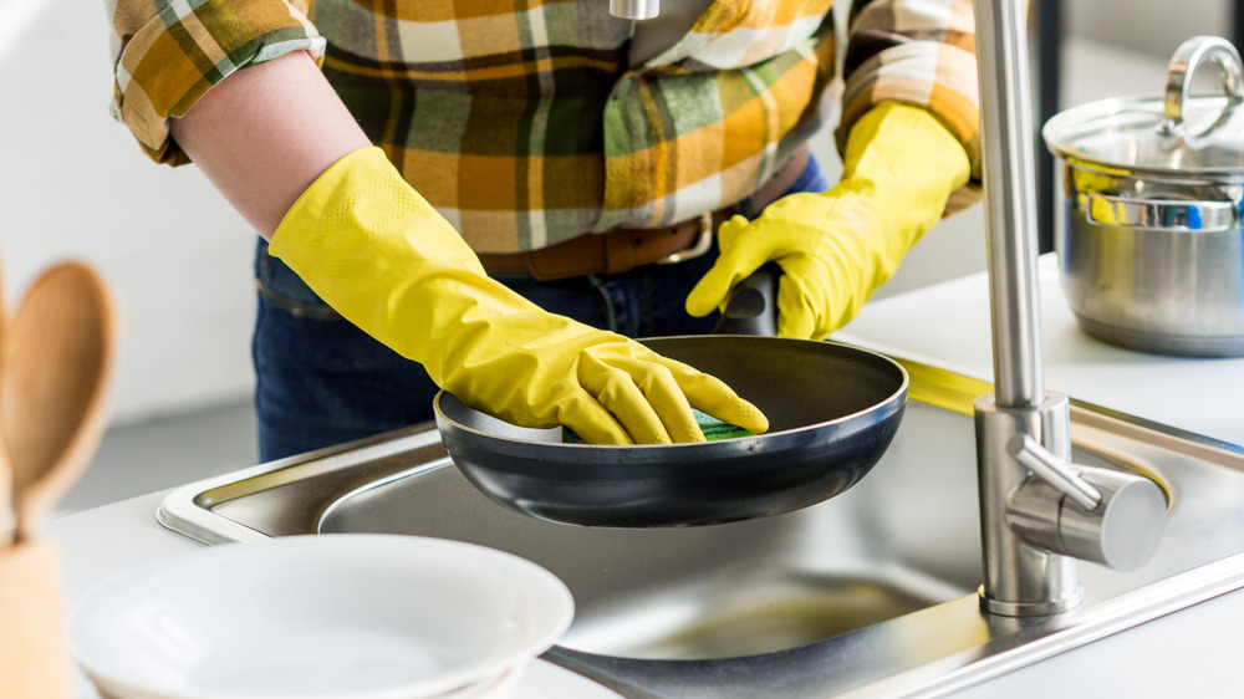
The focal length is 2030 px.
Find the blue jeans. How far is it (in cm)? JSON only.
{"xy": [396, 387], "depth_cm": 137.1}
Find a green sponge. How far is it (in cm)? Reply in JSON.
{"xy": [700, 418], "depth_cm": 107.3}
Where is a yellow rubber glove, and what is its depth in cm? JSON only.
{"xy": [482, 320], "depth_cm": 110.5}
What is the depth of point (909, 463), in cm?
126.3
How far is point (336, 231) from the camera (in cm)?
112.5
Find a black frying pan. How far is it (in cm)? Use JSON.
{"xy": [700, 476], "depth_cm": 96.2}
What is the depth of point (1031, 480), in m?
0.935
